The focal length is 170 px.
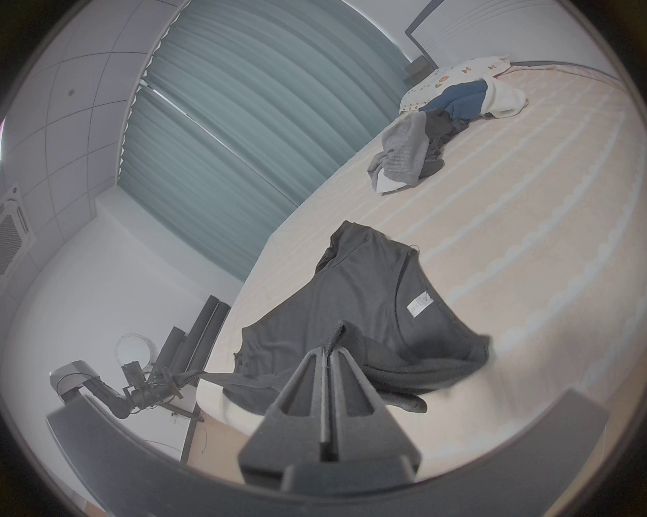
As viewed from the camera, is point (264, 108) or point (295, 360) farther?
point (264, 108)

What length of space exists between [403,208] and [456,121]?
33.0 cm

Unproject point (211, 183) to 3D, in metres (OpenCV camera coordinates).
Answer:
(-1.209, -0.812, 1.604)

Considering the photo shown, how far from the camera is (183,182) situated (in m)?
1.563

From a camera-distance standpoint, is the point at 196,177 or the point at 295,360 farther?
the point at 196,177

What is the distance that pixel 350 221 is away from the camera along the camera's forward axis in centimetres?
50.5

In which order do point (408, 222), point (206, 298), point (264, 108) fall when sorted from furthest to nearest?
point (206, 298), point (264, 108), point (408, 222)

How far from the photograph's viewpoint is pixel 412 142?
0.317 m

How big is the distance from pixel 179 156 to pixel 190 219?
2.619 ft

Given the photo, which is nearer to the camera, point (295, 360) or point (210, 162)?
point (295, 360)

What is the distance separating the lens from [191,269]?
2.080 m

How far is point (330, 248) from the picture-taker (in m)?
0.441

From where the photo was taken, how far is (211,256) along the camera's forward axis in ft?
7.462

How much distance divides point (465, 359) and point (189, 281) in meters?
2.717

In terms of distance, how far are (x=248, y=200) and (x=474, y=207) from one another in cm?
192.2

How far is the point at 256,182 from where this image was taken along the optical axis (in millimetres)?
1607

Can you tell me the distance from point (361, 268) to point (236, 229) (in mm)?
2035

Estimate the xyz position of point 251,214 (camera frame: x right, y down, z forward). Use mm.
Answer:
(-801, -496, 1841)

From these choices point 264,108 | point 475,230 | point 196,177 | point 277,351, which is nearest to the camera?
point 475,230

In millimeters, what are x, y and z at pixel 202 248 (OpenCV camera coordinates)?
(-1714, -151, 2167)

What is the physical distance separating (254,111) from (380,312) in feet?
5.845

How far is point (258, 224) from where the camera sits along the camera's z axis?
1924 mm

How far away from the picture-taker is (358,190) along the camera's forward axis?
62.3 cm
